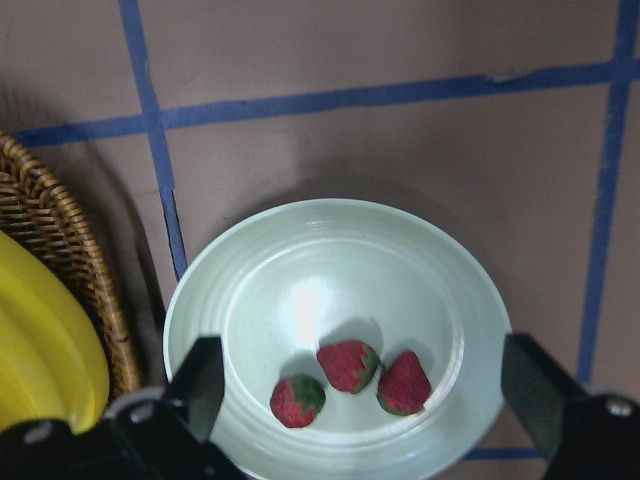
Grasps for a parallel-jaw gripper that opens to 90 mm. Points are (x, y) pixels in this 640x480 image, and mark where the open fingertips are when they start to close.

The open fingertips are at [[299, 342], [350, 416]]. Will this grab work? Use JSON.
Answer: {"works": false, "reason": "slips"}

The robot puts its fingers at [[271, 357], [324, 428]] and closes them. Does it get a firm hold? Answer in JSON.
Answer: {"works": true}

